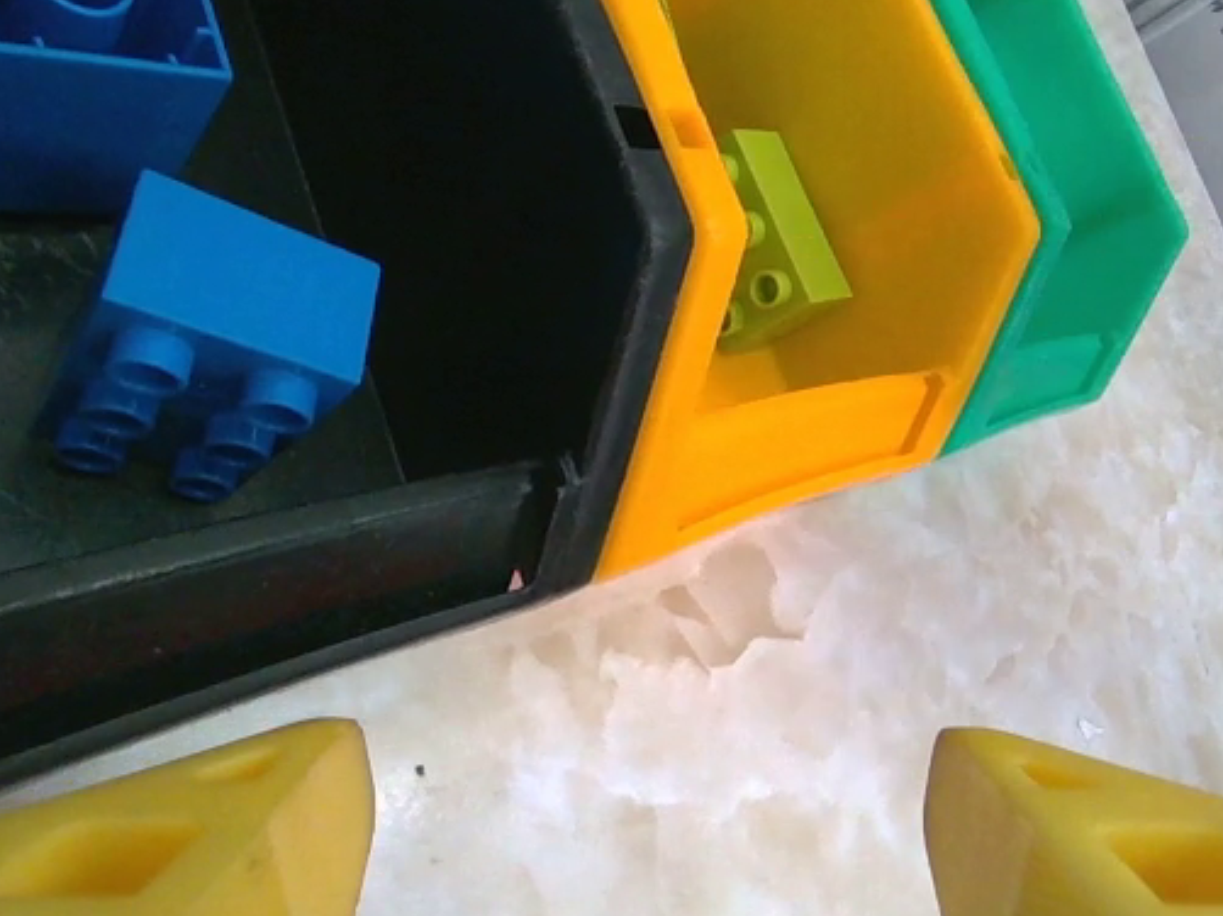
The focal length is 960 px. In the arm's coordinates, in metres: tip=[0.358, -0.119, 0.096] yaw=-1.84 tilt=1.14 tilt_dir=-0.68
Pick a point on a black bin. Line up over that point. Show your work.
Black bin: at (247, 585)
Where the gripper would land: (305, 844)
Offset right in the picture ≈ -0.028 m
Offset up in the picture ≈ 0.023 m
Picture right, in the arm's axes = (cos(yaw), sin(yaw)) = (cos(-1.84), sin(-1.84)) = (-0.266, -0.964)
Picture up, in the arm's axes = (-sin(yaw), cos(yaw)) = (0.964, -0.266)
Move = offset right · picture right + offset up · picture up = -0.028 · (-0.266, -0.964) + 0.023 · (0.964, -0.266) = (0.030, 0.021) m
Goal = tip + move = (0.358, -0.119) + (0.030, 0.021) = (0.388, -0.098) m
Distance to move = √(0.030² + 0.021²) = 0.037 m
Already lined up (within 0.02 m)? 0.037 ≥ 0.02, so no
